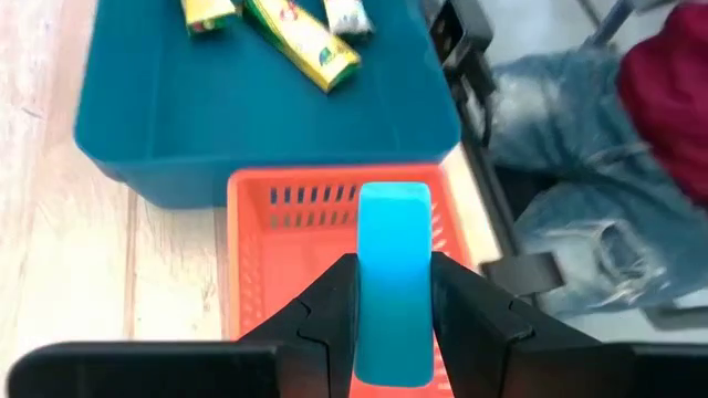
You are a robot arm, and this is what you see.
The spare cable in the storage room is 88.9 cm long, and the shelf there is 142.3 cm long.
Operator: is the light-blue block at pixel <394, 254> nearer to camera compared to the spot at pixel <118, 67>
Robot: Yes.
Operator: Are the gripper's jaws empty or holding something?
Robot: The jaws are holding a light-blue block.
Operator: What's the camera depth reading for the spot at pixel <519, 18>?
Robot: About 122.5 cm.
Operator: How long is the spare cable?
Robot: 88.9 cm
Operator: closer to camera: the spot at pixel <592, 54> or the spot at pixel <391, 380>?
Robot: The spot at pixel <391, 380>.
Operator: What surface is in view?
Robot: A light wooden tabletop
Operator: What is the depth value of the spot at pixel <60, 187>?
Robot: About 20.5 cm.
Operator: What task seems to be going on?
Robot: Picking and placing items with containers
